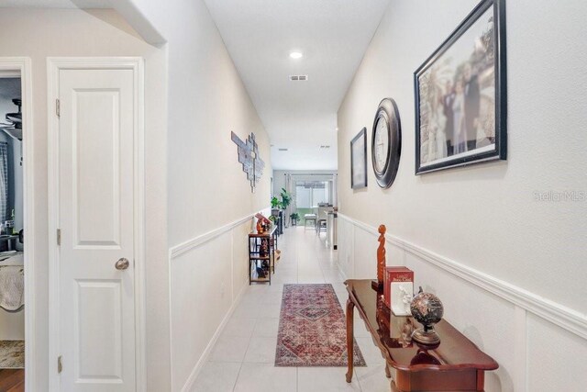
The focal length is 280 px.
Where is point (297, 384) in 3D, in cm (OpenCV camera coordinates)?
(3, 127, 192)

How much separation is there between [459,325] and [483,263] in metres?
0.38

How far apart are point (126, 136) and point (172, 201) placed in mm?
451

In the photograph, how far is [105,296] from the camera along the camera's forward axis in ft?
5.38

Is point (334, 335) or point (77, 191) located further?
point (334, 335)

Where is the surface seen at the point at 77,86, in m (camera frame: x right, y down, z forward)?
(-1.25, -0.63, 1.64)

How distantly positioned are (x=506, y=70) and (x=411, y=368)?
1.06 metres

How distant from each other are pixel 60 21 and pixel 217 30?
3.99 ft

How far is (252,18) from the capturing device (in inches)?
95.0

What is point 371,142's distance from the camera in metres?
2.71

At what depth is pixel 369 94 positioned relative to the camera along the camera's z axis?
2.88m

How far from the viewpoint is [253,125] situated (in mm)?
4777

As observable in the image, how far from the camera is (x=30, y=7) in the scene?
168cm

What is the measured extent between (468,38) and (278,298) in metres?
3.21

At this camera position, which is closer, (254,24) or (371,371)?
(371,371)

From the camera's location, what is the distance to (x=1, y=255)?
101 inches

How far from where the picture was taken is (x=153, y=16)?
144 centimetres

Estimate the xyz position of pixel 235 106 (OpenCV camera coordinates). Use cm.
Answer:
(-68, -105, 334)

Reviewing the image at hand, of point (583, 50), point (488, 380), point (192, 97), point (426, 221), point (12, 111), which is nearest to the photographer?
point (583, 50)

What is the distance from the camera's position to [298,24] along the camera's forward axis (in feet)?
8.18

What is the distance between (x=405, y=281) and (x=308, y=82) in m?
3.04

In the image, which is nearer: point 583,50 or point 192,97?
point 583,50

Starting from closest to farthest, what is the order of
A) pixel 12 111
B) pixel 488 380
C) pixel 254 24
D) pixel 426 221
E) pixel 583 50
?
pixel 583 50
pixel 488 380
pixel 426 221
pixel 254 24
pixel 12 111
